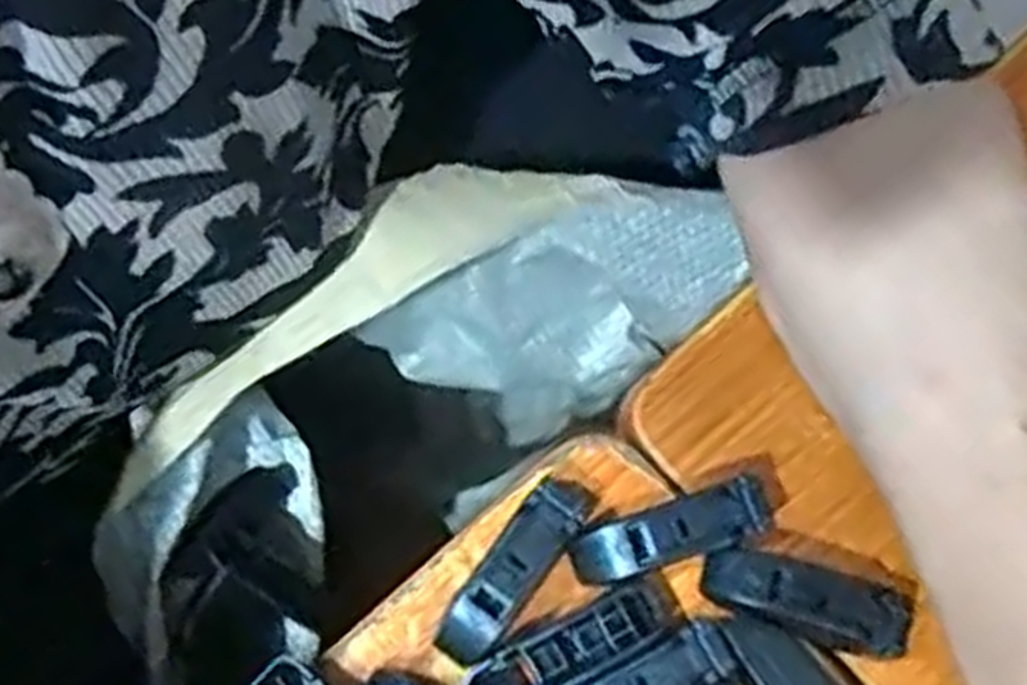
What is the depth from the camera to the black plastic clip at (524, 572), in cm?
31.7
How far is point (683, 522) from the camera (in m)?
0.312
